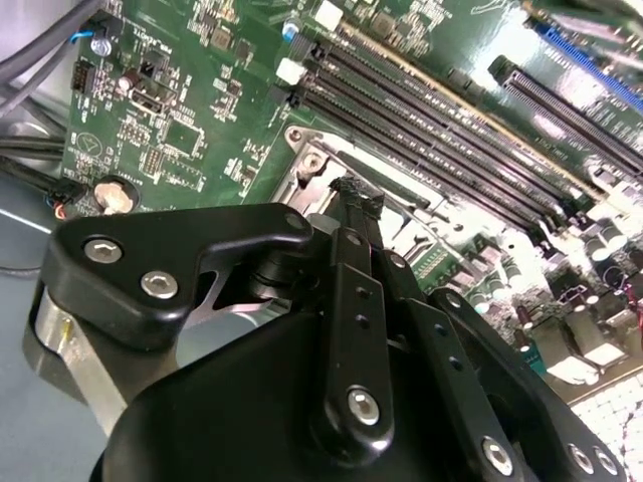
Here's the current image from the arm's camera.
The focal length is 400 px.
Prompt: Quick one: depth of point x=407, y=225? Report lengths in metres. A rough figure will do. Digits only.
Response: 0.20

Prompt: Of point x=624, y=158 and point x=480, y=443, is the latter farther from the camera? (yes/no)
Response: No.

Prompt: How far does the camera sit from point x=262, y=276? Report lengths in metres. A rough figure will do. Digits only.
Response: 0.11

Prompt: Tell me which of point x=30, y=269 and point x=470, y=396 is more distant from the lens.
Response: point x=30, y=269

